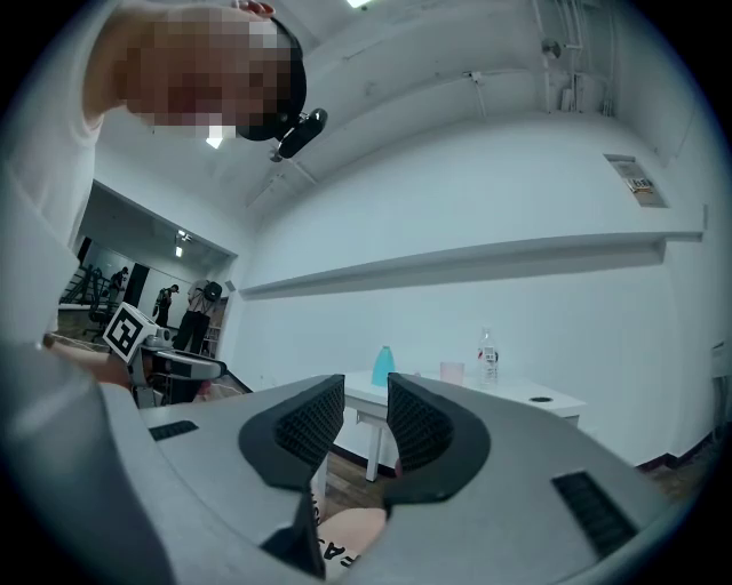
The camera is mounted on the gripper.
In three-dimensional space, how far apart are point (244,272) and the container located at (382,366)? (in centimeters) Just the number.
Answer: 334.2
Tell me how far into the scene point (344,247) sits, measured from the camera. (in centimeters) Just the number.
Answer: 155.4
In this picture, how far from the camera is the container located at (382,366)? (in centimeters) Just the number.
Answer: 59.7
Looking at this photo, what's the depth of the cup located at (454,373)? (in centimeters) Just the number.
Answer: 47.4
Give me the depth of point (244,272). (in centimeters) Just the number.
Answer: 293.2
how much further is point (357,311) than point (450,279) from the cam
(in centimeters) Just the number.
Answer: 32.4
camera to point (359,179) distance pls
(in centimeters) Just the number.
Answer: 184.6
